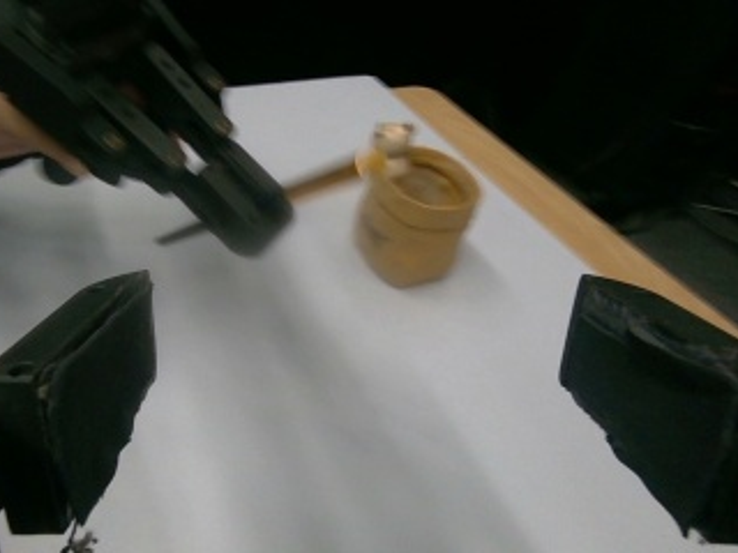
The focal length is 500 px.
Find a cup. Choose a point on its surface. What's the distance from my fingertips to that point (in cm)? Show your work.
Where the fingertips would meet: at (347, 305), depth ≈ 11.2 cm
Cup: at (413, 226), depth ≈ 33.1 cm
Forward = object depth - fingertip depth = 33.1 - 11.2 = 21.9 cm
Right of the fingertips ≈ 6.1 cm
Down from the fingertips ≈ -3.9 cm
Distance = √(forward² + right² + down²) = √(21.9² + 6.1² + (-3.9)²) = 23.1 cm
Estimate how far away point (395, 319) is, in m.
0.35
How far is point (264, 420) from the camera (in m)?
0.28
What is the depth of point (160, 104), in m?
0.20
